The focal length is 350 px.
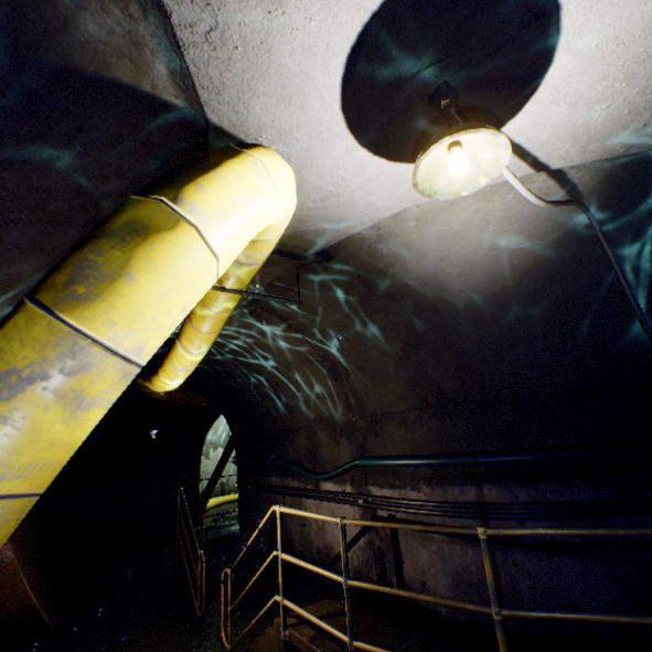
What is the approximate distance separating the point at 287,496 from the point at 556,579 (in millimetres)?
4707

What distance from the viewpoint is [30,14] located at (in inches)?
58.8

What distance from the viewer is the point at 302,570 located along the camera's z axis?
6140 mm

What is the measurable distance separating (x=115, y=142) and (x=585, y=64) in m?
2.63

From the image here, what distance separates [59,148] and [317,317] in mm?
3153

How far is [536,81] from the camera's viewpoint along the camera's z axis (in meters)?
1.95

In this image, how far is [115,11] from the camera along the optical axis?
1598 millimetres

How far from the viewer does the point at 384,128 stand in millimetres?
2183

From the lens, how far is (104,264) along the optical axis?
1.17m

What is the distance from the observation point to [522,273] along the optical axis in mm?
3434

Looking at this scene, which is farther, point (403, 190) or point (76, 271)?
point (403, 190)

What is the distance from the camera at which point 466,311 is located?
373 centimetres

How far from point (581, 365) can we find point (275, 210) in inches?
141

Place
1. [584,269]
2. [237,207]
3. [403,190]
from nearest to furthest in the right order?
[237,207], [403,190], [584,269]

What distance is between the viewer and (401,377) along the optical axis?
14.4 feet

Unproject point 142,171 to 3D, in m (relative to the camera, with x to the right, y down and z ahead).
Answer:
(-1.20, -1.01, 2.39)

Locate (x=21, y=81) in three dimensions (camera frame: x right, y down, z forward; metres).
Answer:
(-1.35, -1.09, 1.64)

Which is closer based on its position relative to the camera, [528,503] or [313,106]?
[313,106]

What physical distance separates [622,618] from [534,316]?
96.7 inches

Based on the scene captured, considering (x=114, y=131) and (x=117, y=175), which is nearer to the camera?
(x=114, y=131)

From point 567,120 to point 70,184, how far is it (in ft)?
10.1

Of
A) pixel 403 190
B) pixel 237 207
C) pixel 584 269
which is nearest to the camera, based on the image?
pixel 237 207

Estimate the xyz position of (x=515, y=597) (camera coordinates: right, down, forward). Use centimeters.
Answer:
(192, 274, 343)
